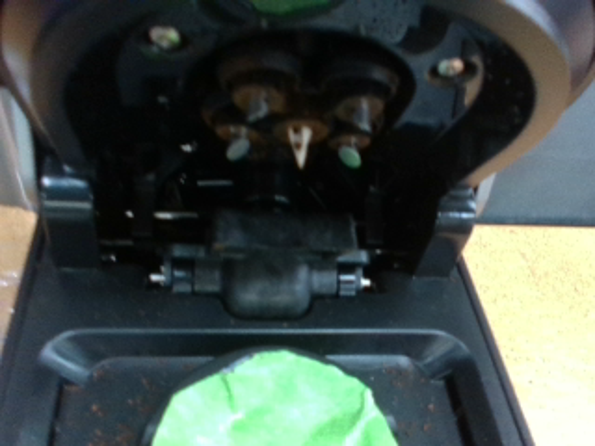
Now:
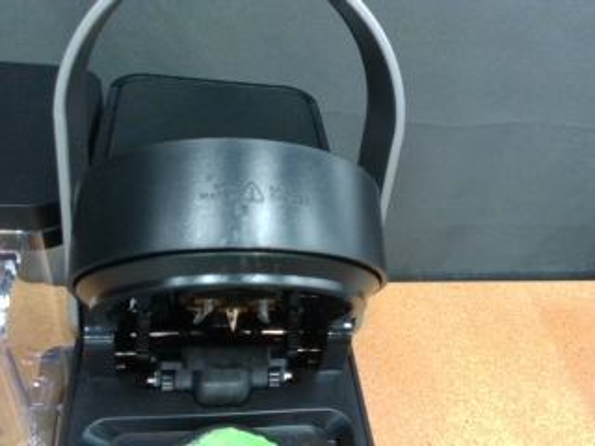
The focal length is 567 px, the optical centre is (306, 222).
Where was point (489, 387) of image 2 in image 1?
[555, 344]
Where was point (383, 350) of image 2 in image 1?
hidden
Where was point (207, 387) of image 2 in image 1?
[245, 289]
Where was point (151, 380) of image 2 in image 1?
[156, 276]
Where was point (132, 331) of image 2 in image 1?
[127, 209]
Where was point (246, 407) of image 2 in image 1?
[306, 323]
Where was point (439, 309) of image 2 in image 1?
[494, 255]
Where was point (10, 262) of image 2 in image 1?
out of view
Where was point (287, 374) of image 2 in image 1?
[364, 280]
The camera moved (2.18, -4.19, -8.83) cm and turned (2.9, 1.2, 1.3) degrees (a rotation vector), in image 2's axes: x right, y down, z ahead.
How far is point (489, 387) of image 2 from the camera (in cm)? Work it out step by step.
Match in image 1: (555, 344)
Lens distortion: small
Without the rotation = (555, 344) rotated by (-2.9, -1.2, -1.3) degrees = (547, 368)
Parallax in x = 547 - 489 = 58 px
Pixels from centre = 547 - 306 = 241 px
Depth = (focal length * move right - pixels from centre * move ahead) / parallax = (567 * 2.18 - 241 * (-8.83)) / 58 = (1236.06 - (-2128.03)) / 58 = 3364.09 / 58 = 58.0 cm
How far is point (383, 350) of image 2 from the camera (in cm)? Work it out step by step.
Match in image 1: hidden, so can't triangulate
Depth: about 59.4 cm
